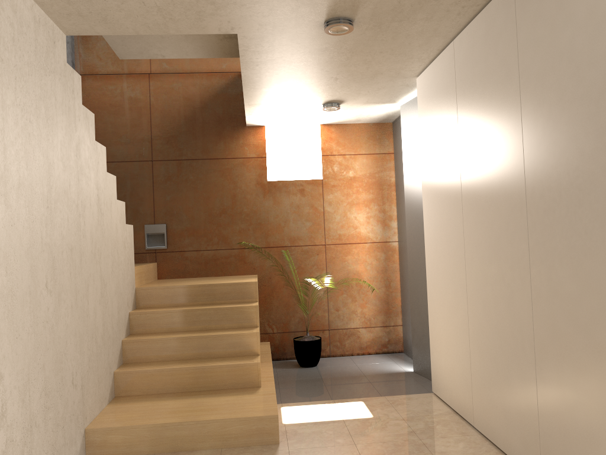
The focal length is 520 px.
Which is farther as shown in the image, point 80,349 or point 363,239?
point 363,239

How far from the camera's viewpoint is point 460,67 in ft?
10.8

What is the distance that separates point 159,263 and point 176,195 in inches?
29.2

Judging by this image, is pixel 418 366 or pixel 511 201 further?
pixel 418 366

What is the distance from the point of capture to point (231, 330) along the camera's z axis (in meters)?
4.26

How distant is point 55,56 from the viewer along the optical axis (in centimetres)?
290

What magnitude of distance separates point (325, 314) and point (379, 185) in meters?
1.52

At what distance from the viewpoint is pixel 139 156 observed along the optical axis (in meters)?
5.55

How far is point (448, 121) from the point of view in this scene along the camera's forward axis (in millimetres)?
3534

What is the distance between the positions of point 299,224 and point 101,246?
2.47 m

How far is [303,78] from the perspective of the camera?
409cm

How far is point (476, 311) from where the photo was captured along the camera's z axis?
3202mm

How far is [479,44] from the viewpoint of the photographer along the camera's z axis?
3011 mm

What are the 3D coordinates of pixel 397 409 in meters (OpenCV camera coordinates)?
(0.68, 1.30, 3.75)

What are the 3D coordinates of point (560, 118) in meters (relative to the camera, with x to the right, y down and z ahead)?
(1.10, -0.46, 2.24)

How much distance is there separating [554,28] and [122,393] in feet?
11.4

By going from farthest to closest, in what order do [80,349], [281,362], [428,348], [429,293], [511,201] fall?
[281,362], [428,348], [429,293], [80,349], [511,201]

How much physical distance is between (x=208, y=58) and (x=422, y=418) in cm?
425

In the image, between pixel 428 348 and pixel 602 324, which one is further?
pixel 428 348

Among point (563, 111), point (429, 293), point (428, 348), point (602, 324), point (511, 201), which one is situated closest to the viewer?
point (602, 324)

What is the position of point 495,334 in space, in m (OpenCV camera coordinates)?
(1.08, 0.60, 2.96)

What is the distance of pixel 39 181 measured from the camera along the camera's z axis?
2614 millimetres

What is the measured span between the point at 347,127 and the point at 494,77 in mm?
2978
